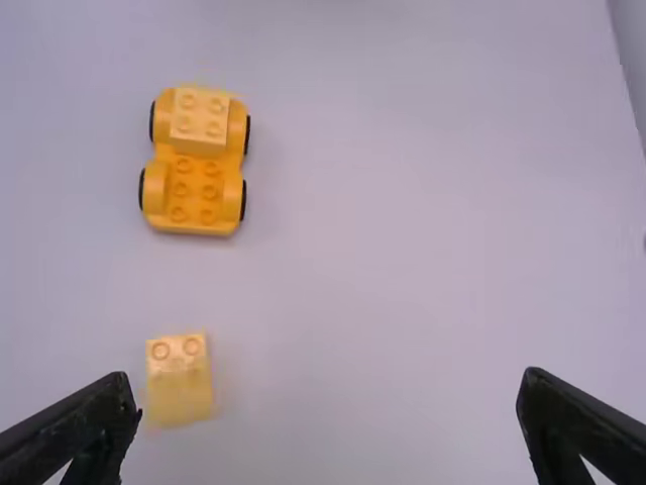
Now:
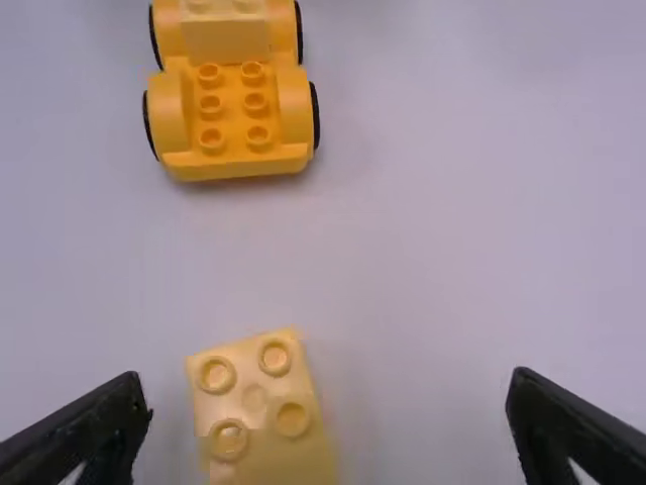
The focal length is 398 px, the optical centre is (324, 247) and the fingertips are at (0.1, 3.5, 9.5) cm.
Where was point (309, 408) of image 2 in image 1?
[204, 373]
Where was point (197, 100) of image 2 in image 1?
[173, 184]
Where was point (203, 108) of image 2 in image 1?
[176, 190]
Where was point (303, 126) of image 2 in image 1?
[234, 212]
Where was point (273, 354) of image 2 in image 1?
[190, 344]
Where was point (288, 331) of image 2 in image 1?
[201, 335]
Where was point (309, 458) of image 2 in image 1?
[200, 396]
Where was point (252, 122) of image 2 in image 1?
[204, 205]
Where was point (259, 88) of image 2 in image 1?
[214, 179]
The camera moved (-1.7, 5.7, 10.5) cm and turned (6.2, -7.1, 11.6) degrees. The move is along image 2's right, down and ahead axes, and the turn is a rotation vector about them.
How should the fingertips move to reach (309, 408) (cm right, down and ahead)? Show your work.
Same point in image 1: (204, 373)
Lens distortion: small
Without the rotation = (204, 373) rotated by (-6.2, 7.1, -11.6) degrees = (284, 435)
Disparity in y = 435 - 408 = 27 px
Pixels from centre = 435 - 247 = 188 px
Depth = (focal length × move down - pixels from centre × move ahead) / disparity = (398 × 5.7 - 188 × 10.5) / 27 = (2268.6 - 1974) / 27 = 294.6 / 27 = 10.9 cm
Right of the camera = (x - centre x) × depth / focal length = (309 - 324) × 10.9 / 398 = -0.4 cm
Down from the camera = (y - centre y) × depth / focal length = (408 - 247) × 10.9 / 398 = 4.4 cm
From the fingertips = (right, down, depth) - fingertips = (-0.4, 4.4, 10.9) - (0.1, 3.5, 9.5) = (-0.5, 0.9, 1.4) cm
Would closing now pinch that exact spot? maybe
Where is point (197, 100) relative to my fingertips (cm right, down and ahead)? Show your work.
Same point in image 1: (173, 184)
Lens distortion: small
Without the rotation = (173, 184) rotated by (-6.2, 7.1, -11.6) degrees = (223, 254)
Disparity in y = 254 - 100 = 154 px
Pixels from centre = 254 - 247 = 7 px
Depth = (focal length × move down - pixels from centre × move ahead) / disparity = (398 × 5.7 - 7 × 10.5) / 154 = (2268.6 - 73.5) / 154 = 2195.1 / 154 = 14.3 cm
Right of the camera = (x - centre x) × depth / focal length = (197 - 324) × 14.3 / 398 = -4.6 cm
Down from the camera = (y - centre y) × depth / focal length = (100 - 247) × 14.3 / 398 = -5.3 cm
From the fingertips = (right, down, depth) - fingertips = (-4.6, -5.3, 14.3) - (0.1, 3.5, 9.5) = (-4.7, -8.8, 4.8) cm
Would closing now pinch that exact spot? no
